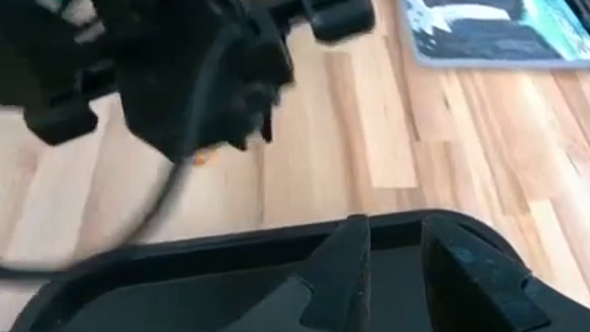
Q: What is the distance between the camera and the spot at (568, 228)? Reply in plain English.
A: From where the picture was taken, the spot at (568, 228) is about 15.4 inches away.
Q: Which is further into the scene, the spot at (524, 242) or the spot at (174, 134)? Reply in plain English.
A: Of the spot at (524, 242) and the spot at (174, 134), the more distant from the viewpoint is the spot at (524, 242).
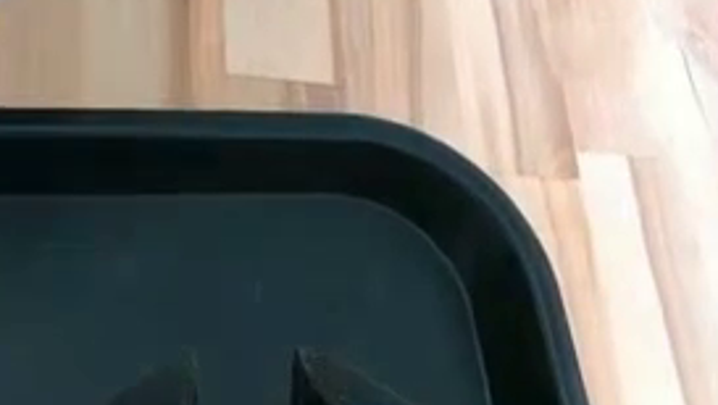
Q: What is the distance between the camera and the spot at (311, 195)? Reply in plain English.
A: From where the picture was taken, the spot at (311, 195) is about 11.8 inches away.
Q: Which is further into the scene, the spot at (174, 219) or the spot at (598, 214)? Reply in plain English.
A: Of the spot at (174, 219) and the spot at (598, 214), the more distant from the viewpoint is the spot at (598, 214).
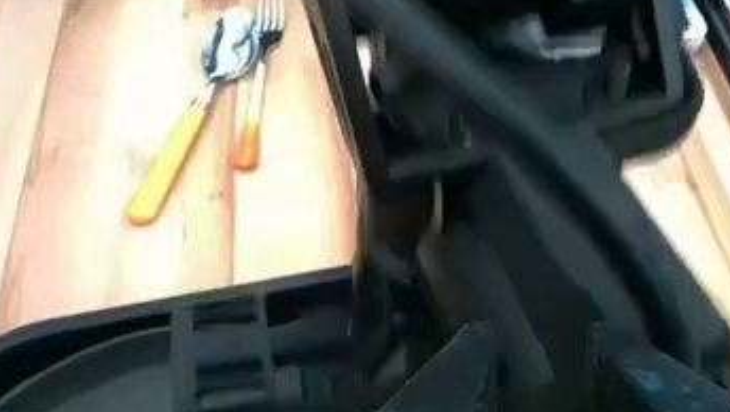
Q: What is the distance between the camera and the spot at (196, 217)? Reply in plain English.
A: From where the picture was taken, the spot at (196, 217) is about 18.8 inches away.
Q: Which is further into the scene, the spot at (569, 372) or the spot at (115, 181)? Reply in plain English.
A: Of the spot at (569, 372) and the spot at (115, 181), the more distant from the viewpoint is the spot at (115, 181).
